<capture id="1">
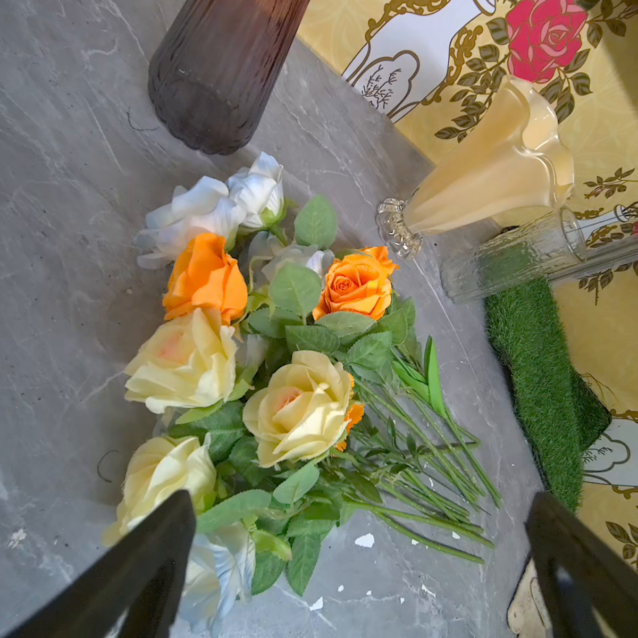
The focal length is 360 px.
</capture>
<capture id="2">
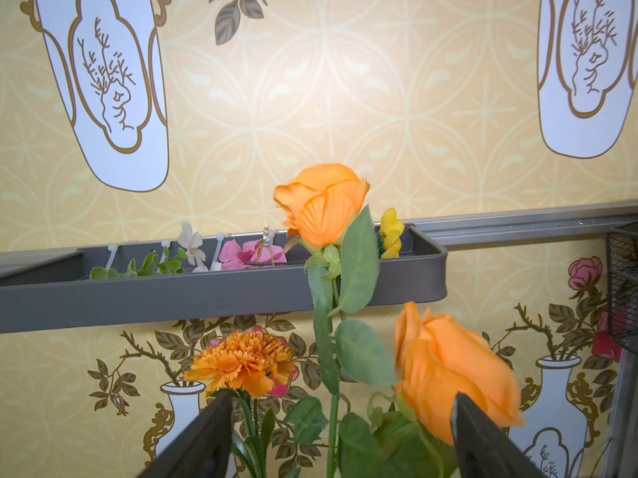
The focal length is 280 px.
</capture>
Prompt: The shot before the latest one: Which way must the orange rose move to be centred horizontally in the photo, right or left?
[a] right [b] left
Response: a

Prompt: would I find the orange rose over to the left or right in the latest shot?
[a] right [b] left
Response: a

